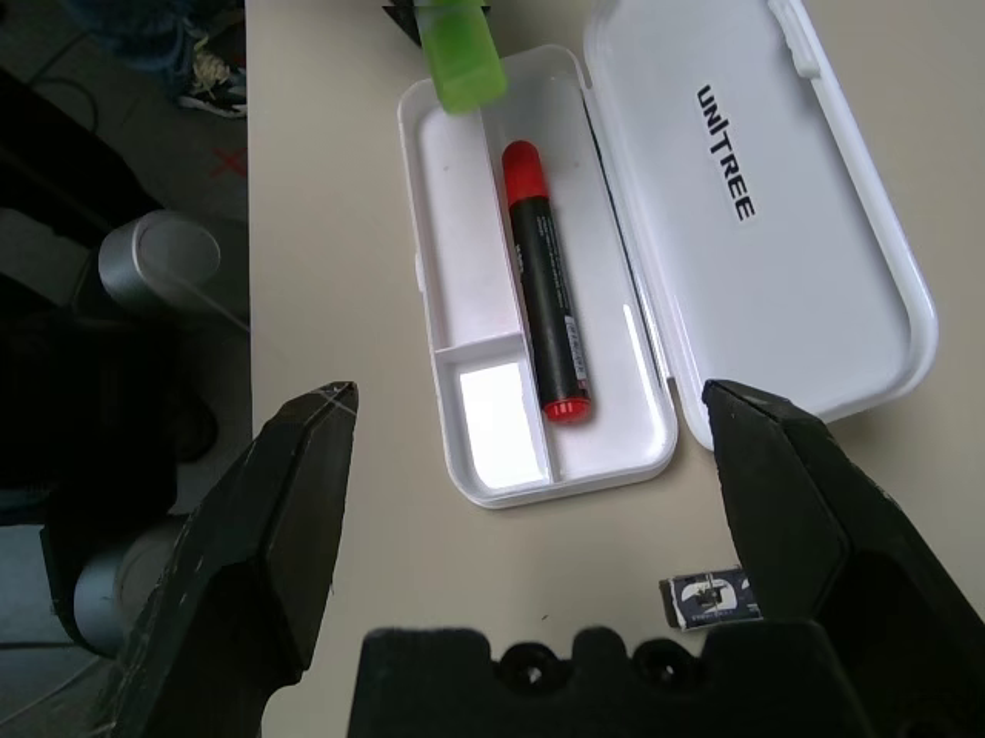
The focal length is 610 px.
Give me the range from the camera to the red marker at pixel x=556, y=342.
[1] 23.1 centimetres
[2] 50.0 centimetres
[1]
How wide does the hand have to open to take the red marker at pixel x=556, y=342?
1.6 centimetres.
